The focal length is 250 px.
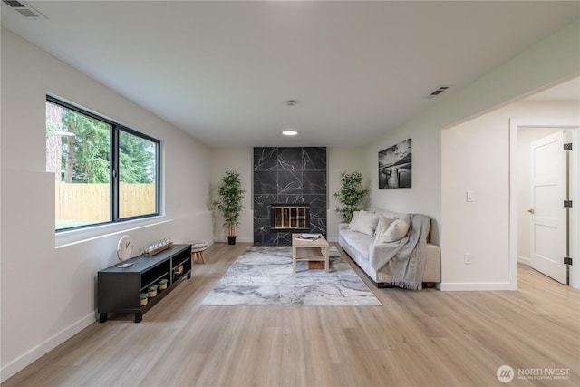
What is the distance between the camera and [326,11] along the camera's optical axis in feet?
5.09

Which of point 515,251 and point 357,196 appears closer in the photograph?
point 515,251

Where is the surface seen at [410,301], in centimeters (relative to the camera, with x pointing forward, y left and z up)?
(288, -139, -123)

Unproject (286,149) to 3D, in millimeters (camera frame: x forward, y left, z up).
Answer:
(6312, 80, 1114)

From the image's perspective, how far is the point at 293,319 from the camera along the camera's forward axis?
246cm

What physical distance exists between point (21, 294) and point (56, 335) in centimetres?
52

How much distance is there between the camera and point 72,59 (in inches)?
84.4

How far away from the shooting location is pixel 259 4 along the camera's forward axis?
1497 mm

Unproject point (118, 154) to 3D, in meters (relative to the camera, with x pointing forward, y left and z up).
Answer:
(3.07, 2.10, 0.48)

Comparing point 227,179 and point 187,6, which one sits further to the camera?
point 227,179

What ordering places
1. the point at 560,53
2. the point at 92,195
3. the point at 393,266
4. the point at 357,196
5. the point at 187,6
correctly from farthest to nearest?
the point at 357,196 → the point at 393,266 → the point at 92,195 → the point at 560,53 → the point at 187,6

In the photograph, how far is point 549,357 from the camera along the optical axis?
6.21ft

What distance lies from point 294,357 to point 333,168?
5.05 metres

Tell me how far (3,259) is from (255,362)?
6.00 feet

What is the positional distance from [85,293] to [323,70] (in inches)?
118

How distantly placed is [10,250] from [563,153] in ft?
19.6

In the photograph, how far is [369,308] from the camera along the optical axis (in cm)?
269

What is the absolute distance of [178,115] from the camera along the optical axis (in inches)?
145

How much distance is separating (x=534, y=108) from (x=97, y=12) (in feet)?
14.9

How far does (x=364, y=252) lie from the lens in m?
3.62

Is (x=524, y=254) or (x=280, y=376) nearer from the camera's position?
(x=280, y=376)

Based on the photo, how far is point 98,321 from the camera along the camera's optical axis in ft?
7.98

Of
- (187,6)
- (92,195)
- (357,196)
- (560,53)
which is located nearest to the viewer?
(187,6)
